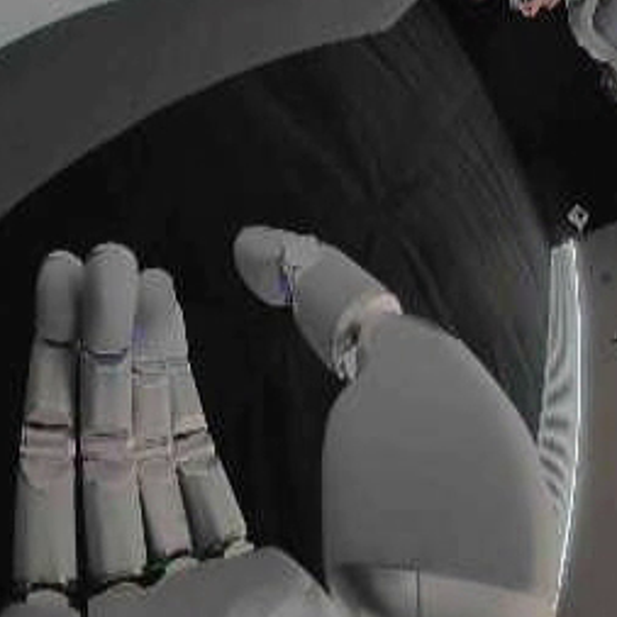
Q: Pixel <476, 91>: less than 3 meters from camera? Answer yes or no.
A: yes
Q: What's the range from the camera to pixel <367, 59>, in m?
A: 1.26 meters
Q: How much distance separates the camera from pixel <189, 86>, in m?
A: 0.31 meters
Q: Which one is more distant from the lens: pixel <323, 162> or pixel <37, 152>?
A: pixel <323, 162>
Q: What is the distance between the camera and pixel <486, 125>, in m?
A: 2.13 meters
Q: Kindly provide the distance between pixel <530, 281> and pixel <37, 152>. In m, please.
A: 2.36 meters
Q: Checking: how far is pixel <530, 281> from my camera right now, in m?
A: 1.89 meters
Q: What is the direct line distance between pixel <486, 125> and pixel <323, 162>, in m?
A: 1.92 meters
